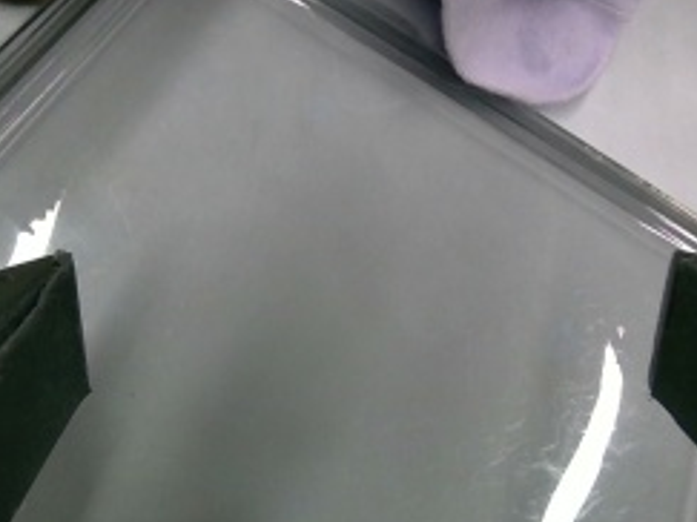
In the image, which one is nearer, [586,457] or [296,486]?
[296,486]

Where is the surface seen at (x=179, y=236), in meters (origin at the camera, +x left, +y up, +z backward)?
(0.037, 0.005, -0.132)

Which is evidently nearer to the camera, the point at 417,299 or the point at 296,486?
the point at 296,486

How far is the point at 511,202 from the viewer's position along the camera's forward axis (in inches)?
6.57

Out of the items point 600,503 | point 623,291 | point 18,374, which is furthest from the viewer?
point 623,291

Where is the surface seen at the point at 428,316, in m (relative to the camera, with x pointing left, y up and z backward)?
(-0.018, -0.013, -0.147)

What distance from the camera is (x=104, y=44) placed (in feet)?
0.46

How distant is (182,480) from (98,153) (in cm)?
7.0

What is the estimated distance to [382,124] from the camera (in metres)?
0.16

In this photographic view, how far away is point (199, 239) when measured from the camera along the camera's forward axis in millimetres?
133

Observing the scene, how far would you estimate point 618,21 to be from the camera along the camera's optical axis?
0.21 metres

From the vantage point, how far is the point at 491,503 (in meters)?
0.14

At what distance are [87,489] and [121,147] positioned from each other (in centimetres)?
7.0

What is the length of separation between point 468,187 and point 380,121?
29 mm

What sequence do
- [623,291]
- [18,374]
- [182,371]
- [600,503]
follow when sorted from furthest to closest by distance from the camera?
1. [623,291]
2. [600,503]
3. [182,371]
4. [18,374]

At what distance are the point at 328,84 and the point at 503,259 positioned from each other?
0.06m

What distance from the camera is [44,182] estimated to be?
125 millimetres

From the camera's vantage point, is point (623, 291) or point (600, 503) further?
point (623, 291)

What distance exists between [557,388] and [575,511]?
0.03 meters

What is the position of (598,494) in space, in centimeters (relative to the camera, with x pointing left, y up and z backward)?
(-5.6, -5.3, -14.7)

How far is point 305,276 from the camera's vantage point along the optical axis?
0.14 m

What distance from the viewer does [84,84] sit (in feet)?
0.44
